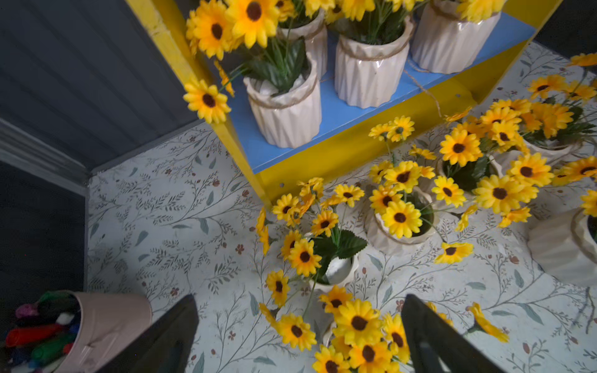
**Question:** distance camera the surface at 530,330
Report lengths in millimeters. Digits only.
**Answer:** 283

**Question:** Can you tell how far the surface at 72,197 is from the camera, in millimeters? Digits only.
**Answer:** 500

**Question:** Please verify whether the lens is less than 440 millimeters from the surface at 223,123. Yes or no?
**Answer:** Yes.

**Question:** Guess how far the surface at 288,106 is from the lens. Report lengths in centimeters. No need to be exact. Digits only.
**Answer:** 23

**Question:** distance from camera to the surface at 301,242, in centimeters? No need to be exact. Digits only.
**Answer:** 24

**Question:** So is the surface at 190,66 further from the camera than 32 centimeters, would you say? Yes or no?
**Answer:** No.

